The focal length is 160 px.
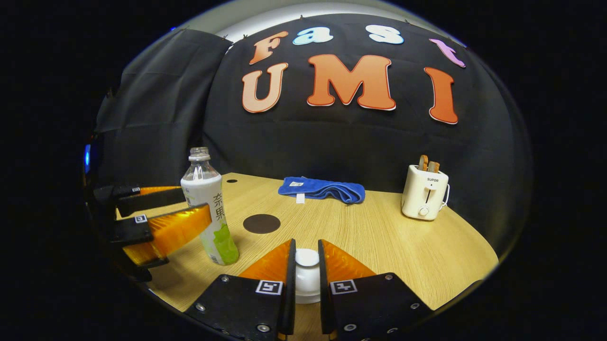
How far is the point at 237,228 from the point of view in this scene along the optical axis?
31.3 cm

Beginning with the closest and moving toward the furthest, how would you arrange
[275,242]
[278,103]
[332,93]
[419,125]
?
[275,242], [419,125], [332,93], [278,103]

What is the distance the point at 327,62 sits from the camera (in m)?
0.474

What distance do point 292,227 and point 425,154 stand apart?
55.3 cm

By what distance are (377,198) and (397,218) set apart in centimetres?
16.5

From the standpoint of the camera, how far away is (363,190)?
22.16 inches

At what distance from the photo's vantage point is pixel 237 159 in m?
0.788

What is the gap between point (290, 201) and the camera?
50.0 centimetres

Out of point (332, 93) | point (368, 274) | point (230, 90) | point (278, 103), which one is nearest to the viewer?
point (368, 274)

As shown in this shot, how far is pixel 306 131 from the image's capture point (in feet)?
1.991

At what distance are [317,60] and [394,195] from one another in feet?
2.435

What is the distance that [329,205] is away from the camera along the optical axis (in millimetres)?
476

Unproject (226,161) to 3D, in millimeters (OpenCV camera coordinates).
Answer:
(-475, -88, 827)

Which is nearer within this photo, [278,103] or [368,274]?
[368,274]

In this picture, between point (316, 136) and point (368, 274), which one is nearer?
point (368, 274)

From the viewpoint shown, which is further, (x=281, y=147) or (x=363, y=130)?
(x=281, y=147)

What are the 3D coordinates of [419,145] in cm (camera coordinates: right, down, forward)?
(43.5, -12.4, 43.9)

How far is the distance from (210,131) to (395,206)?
3.607ft

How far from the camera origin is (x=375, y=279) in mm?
65

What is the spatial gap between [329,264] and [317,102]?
61.3 centimetres

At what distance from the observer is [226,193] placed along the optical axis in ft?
1.736

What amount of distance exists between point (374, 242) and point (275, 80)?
801 mm

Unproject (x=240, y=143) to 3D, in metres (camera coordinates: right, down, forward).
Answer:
(-0.344, -0.191, 0.745)
